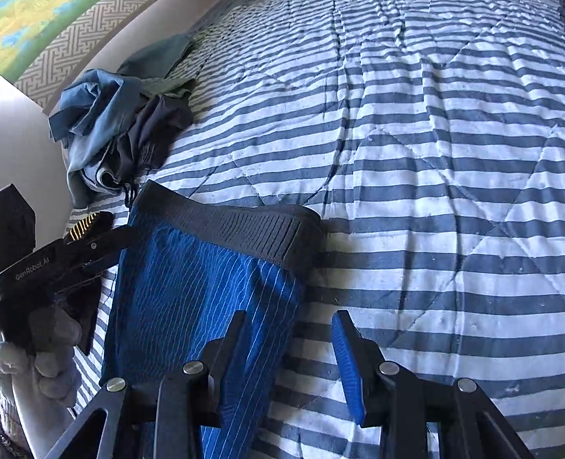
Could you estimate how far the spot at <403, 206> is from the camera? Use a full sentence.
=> From the viewpoint of this photo, the spot at <403, 206> is 14.4 centimetres away.
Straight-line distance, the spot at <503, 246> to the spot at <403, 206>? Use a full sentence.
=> The vector from the spot at <503, 246> to the spot at <403, 206> has a length of 6.5 centimetres.
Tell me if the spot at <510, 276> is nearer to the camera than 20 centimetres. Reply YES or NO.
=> YES
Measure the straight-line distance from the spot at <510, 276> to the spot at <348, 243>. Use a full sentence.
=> Measured point to point, the spot at <510, 276> and the spot at <348, 243> are 9.7 centimetres apart.
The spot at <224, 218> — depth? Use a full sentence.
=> The camera is separated from the spot at <224, 218> by 18.8 centimetres.
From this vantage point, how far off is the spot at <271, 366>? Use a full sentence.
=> From the lens, the spot at <271, 366> is about 13.5 centimetres away.
